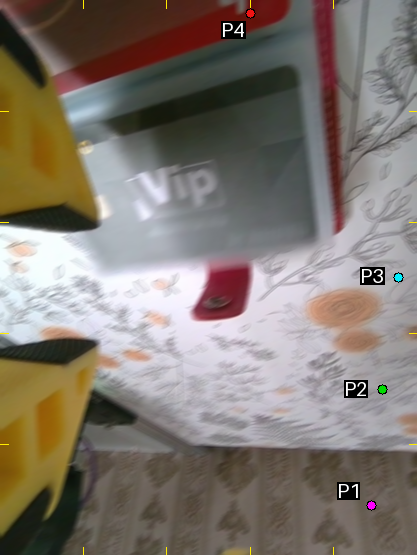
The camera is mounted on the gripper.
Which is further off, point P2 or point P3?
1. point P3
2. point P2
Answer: 2
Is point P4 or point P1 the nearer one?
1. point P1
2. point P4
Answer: 2
